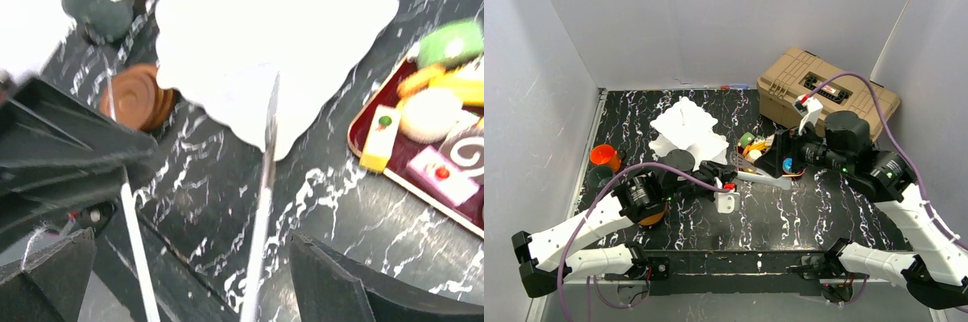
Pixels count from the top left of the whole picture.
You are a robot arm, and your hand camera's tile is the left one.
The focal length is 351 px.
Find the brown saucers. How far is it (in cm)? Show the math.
Pixel: (134, 96)
Opposite edges: (114, 101), (175, 93)
Size in pixels = sqrt((175 - 114)^2 + (101 - 93)^2) = 62 px
True size ≈ 10.4 cm
Depth = focal length * true size / size in pixels = 351 * 10.4 / 62 = 58.9 cm
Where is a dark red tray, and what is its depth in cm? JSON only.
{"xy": [358, 135], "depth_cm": 43.6}
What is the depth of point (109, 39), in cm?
61.9
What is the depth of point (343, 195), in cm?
43.8
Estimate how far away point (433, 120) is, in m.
0.372
